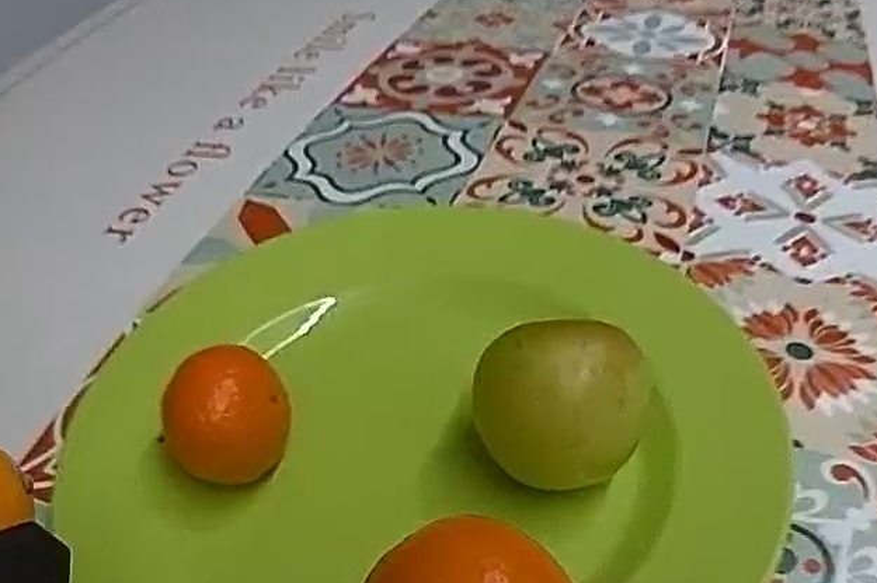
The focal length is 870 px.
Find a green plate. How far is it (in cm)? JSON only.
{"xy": [378, 314], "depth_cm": 30.7}
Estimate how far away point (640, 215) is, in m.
0.359
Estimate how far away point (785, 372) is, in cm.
28.8
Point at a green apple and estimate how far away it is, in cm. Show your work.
Location: (566, 390)
Opposite edges: (473, 405), (648, 405)
Span in pixels = 648 - 473 = 175 px
Physical span ≈ 4.8 cm
Depth = focal length * physical span / span in pixels = 870 * 4.8 / 175 = 23.9 cm
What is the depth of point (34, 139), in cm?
45.9
